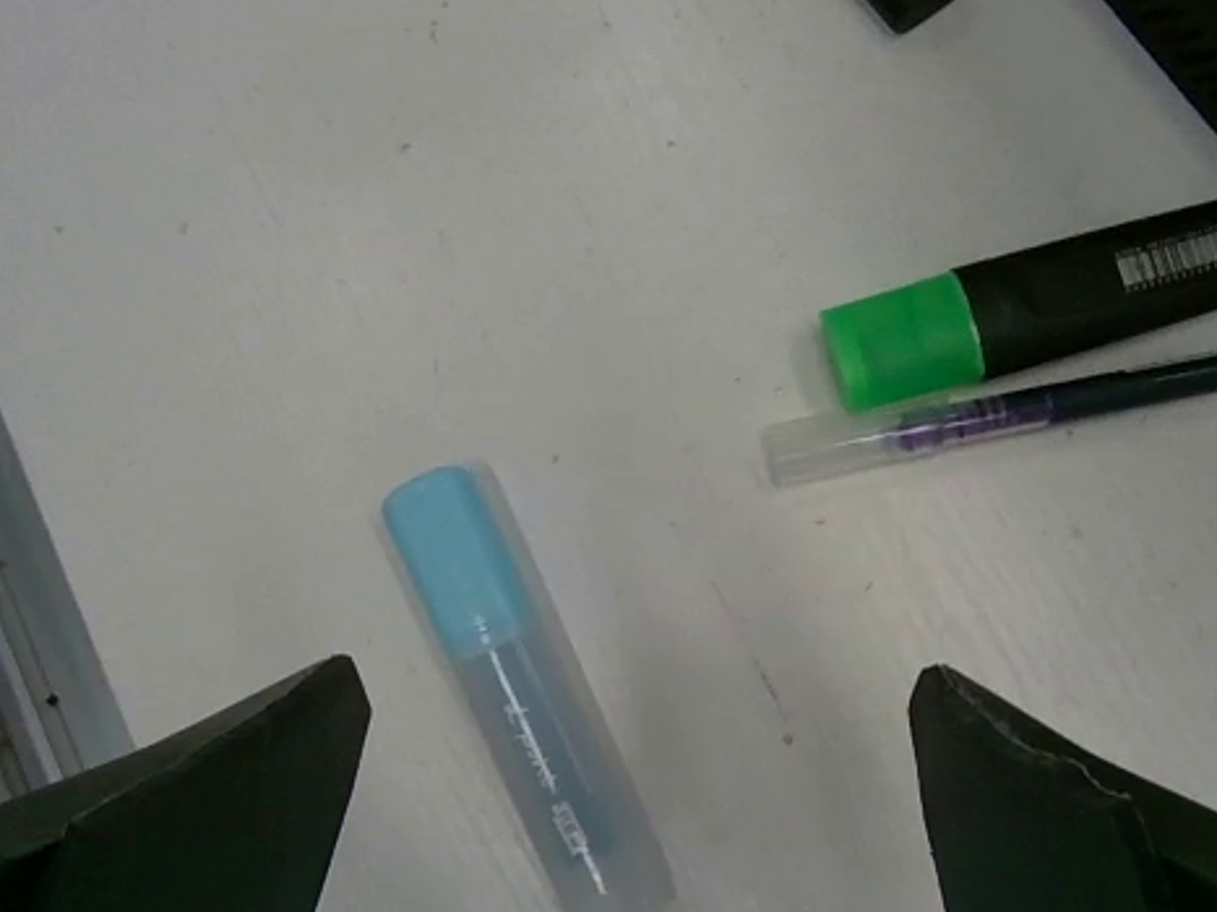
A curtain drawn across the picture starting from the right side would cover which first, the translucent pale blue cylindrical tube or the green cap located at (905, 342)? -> The green cap
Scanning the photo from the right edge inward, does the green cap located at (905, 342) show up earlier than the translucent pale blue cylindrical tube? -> Yes
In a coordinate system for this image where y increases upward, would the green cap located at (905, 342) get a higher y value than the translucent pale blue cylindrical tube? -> Yes
